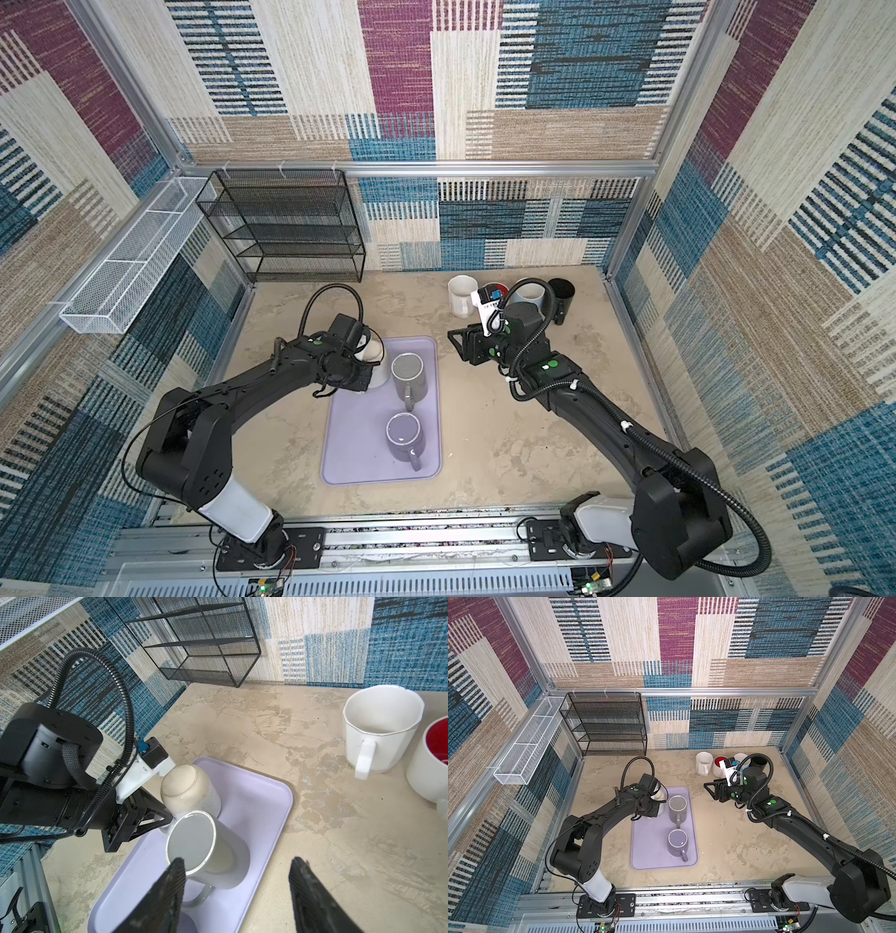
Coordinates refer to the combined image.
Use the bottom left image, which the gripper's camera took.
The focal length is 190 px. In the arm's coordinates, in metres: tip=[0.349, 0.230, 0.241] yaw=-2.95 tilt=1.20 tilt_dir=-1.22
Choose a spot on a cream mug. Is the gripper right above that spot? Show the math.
Cream mug: pixel (187, 787)
Where the gripper would land: (297, 908)
Gap right in the image: about -0.134 m
Gap up in the image: about 0.151 m
Image right, in the arm's axes = (cos(yaw), sin(yaw)) = (cos(-2.95), sin(-2.95)) = (-0.982, -0.190)
Image up, in the arm's axes = (-sin(yaw), cos(yaw)) = (0.190, -0.982)
Move = gap right * image right + gap up * image up = -0.134 * (-0.982, -0.190) + 0.151 * (0.190, -0.982) = (0.160, -0.123) m
New position = tip + move = (0.349, 0.230) + (0.160, -0.123) = (0.509, 0.107) m
Distance to move = sqrt(0.160^2 + (-0.123)^2) = 0.202 m
Lined up (within 0.02 m)? 0.202 >= 0.02, so no
